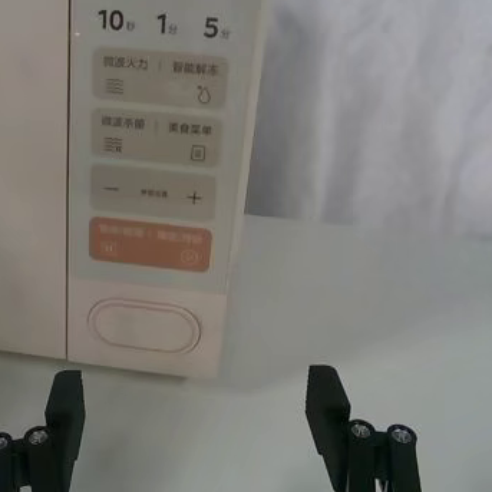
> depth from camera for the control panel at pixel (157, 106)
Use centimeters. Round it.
It's roughly 25 centimeters from the lens.
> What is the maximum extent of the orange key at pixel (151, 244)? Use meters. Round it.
Probably 0.06 meters.
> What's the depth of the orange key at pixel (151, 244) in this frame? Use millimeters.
Its depth is about 270 millimeters.
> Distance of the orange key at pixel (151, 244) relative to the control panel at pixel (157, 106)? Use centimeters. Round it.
I'd say 7 centimeters.
